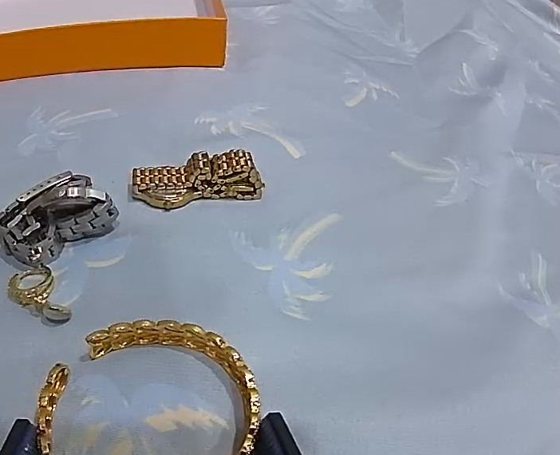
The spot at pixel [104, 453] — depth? 4.3 inches
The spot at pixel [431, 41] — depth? 14.4 inches
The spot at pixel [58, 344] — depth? 5.1 inches
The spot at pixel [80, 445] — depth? 4.3 inches
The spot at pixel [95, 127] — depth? 8.7 inches
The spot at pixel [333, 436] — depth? 4.9 inches
